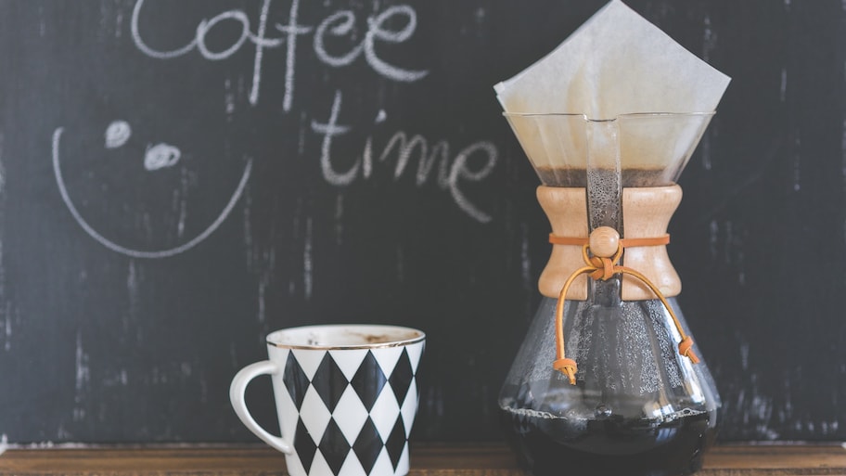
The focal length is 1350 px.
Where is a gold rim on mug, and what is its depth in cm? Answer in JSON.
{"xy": [365, 335], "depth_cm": 83.6}
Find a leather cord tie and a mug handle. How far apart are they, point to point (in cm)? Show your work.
Leather cord tie: pixel (603, 273), depth ≈ 74.9 cm
Mug handle: pixel (242, 405), depth ≈ 77.7 cm
Gap in the image plane ≈ 21.7 cm
Depth gap = 77.7 - 74.9 = 2.8 cm
Straight-line distance = sqrt(gap in the image plane^2 + depth gap^2) = sqrt(21.7^2 + 2.8^2) = 21.9 cm
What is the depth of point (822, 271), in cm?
85.6
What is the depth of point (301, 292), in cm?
86.9
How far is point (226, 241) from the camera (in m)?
0.87
